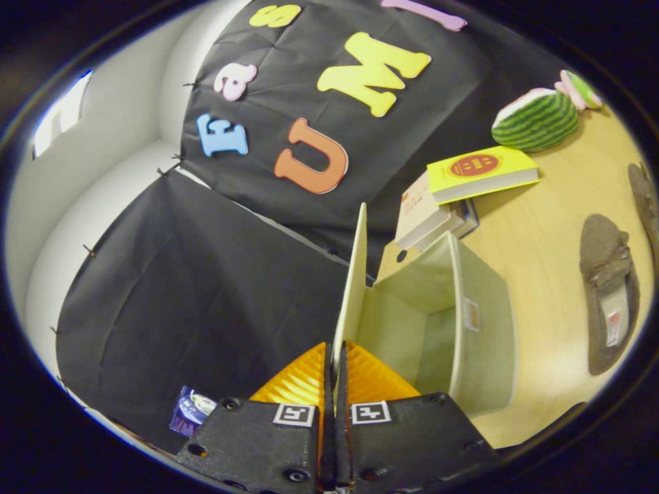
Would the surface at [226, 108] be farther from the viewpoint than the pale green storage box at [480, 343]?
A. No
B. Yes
B

